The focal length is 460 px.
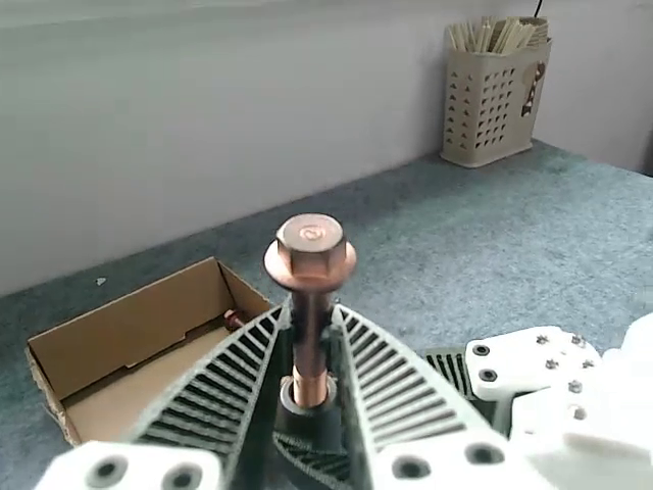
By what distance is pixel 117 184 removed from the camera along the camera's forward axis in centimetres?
47.2

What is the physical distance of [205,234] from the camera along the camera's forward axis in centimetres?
54.1

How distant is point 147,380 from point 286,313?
0.284 m

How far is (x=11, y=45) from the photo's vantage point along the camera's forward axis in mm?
376

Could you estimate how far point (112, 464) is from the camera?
0.073 m

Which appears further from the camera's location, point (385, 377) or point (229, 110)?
point (229, 110)

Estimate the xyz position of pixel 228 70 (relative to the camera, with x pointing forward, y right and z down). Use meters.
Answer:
(0.493, -0.104, -0.185)

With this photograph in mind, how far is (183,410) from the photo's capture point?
87mm

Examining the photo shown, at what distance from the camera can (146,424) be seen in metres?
0.084

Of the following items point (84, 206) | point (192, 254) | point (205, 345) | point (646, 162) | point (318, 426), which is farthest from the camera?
point (646, 162)

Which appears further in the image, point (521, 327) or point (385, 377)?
point (521, 327)

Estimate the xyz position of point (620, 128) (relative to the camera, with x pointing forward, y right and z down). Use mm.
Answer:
(1078, 690, -271)

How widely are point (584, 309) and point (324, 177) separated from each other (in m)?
0.354

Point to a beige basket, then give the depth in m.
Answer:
(492,97), 0.632 m

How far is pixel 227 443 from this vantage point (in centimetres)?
8.0

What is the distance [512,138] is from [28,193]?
0.634 m

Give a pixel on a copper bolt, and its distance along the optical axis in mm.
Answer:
(308, 296), 109 mm

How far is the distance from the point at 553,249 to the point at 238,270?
1.091 ft

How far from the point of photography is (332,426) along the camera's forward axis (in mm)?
144
